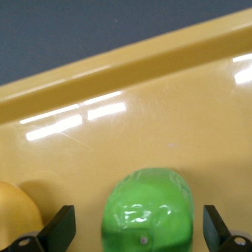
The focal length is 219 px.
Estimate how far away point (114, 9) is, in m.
0.201
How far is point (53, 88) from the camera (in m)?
0.178
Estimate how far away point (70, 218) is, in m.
0.145
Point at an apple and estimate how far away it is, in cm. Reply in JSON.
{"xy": [148, 217], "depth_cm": 12.7}
